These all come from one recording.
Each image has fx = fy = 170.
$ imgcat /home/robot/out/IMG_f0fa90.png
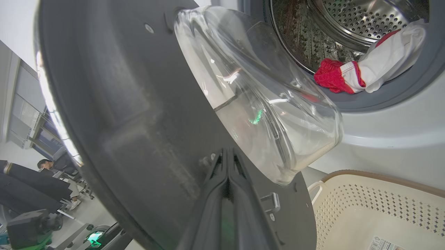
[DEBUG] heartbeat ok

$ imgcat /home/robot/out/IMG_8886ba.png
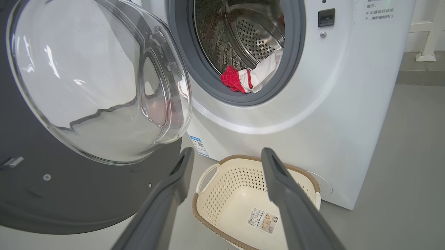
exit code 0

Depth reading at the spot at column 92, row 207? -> approx. 23.6cm
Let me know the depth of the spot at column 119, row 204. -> approx. 27.7cm
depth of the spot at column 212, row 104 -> approx. 53.1cm
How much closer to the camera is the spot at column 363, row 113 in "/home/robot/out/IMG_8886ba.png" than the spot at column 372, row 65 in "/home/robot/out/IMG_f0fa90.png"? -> 4.1cm
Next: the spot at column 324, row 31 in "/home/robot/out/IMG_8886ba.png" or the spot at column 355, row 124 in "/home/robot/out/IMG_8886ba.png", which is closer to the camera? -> the spot at column 324, row 31 in "/home/robot/out/IMG_8886ba.png"
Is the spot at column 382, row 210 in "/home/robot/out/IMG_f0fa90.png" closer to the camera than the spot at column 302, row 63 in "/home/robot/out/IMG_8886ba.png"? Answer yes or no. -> no
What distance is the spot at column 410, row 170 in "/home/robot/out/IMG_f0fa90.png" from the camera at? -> approx. 29.3cm
